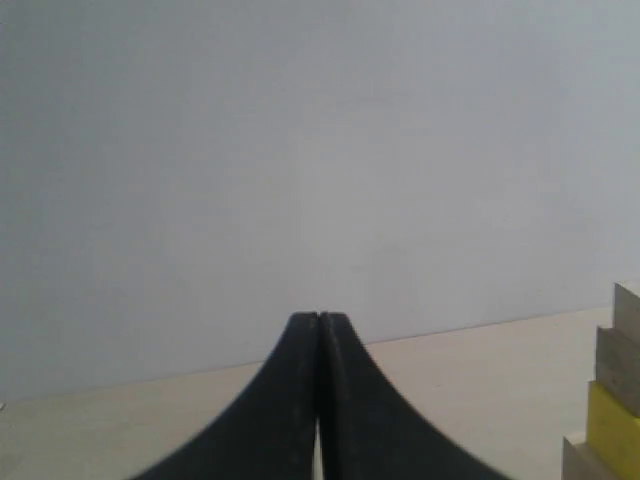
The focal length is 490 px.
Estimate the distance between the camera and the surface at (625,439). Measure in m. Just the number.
0.366

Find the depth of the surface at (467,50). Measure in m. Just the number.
0.657

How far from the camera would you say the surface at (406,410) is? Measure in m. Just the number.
0.077

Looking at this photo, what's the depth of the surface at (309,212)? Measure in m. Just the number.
0.683

